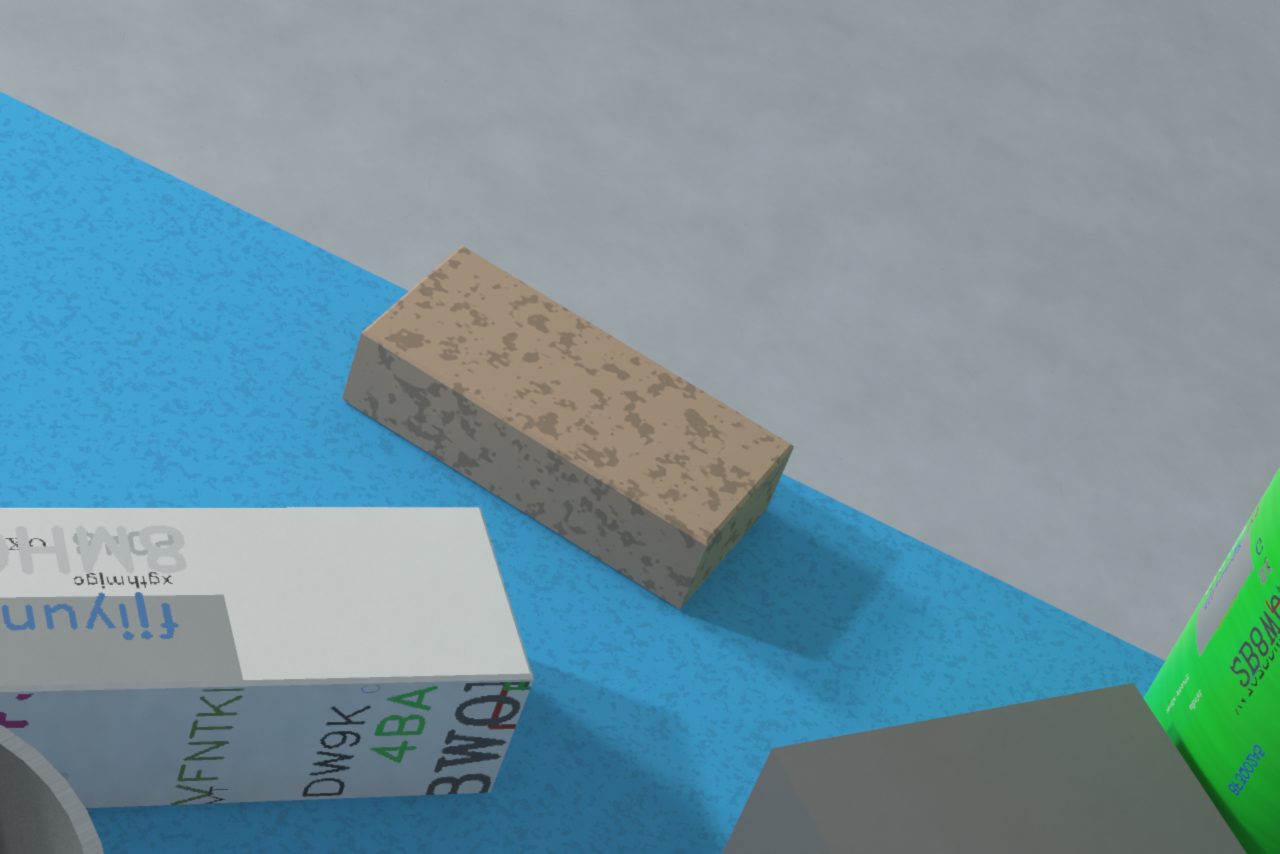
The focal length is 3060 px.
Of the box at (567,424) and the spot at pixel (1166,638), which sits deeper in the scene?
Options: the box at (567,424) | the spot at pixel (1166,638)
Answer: the spot at pixel (1166,638)
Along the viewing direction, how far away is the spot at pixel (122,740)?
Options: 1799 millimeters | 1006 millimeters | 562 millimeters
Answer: 562 millimeters
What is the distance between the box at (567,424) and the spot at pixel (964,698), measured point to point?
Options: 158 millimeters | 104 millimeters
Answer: 104 millimeters
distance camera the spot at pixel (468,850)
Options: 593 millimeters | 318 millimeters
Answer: 593 millimeters
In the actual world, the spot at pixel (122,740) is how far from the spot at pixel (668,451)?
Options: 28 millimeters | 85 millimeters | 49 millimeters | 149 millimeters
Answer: 149 millimeters
